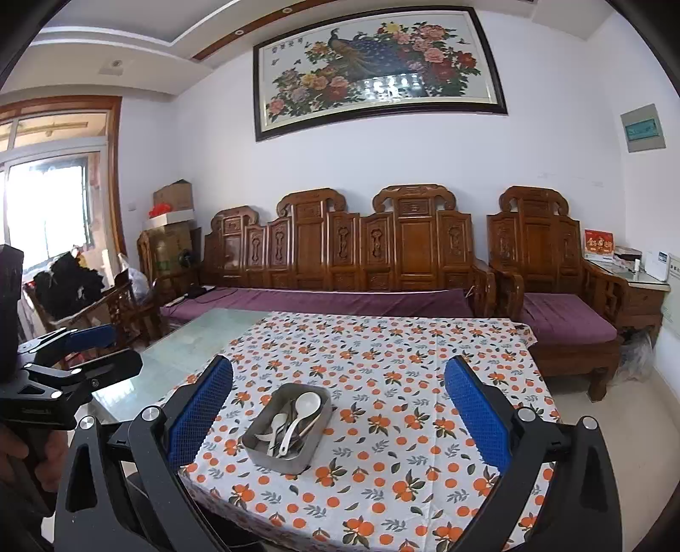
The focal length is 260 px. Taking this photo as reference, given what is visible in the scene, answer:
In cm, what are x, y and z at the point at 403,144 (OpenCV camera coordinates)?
(41.5, -91.3, 146.6)

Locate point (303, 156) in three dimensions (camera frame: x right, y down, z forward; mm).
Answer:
(-251, -935, 1702)

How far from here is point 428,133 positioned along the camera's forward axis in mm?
1390

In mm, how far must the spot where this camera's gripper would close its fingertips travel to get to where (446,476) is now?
402

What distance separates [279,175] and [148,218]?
1420 mm

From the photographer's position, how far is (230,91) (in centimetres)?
169.8

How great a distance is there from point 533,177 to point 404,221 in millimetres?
948

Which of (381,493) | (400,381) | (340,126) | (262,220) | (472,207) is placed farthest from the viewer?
(262,220)

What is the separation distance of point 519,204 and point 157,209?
110.77 inches

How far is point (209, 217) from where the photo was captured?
2.149 meters

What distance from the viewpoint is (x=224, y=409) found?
0.554 m

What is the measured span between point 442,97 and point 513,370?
161.0cm

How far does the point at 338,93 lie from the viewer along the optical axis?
1458 mm

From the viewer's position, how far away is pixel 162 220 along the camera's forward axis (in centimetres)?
179.7

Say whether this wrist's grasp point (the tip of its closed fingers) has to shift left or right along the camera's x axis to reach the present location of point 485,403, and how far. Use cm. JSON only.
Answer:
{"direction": "right", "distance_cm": 5.3}

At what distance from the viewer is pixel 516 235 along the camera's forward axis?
4.312ft

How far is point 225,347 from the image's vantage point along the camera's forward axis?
2.838 ft

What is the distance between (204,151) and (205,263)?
3.464ft

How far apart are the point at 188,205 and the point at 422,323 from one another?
2.283 meters

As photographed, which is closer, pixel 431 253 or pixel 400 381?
pixel 400 381

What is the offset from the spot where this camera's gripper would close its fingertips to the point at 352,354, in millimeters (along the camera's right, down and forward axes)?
(40, 168, 641)

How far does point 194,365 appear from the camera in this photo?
0.750 metres

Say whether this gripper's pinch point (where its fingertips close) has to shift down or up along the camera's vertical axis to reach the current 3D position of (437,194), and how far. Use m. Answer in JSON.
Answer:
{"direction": "up", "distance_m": 0.599}

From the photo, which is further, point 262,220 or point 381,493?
point 262,220

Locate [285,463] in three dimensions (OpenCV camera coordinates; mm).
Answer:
(-91, 303, 367)

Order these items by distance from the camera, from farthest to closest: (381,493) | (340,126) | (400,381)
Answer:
(340,126), (400,381), (381,493)

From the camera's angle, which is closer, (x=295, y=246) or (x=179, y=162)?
(x=295, y=246)
